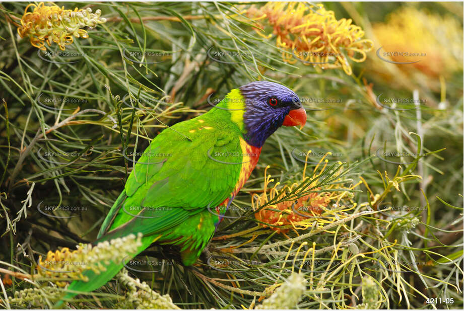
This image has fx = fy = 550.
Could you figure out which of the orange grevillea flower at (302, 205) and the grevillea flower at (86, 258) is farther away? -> orange grevillea flower
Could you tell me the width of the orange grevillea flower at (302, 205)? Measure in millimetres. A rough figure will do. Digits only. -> 64
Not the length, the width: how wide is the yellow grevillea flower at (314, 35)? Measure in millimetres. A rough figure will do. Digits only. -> 55
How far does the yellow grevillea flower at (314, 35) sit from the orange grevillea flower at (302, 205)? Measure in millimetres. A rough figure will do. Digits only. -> 161
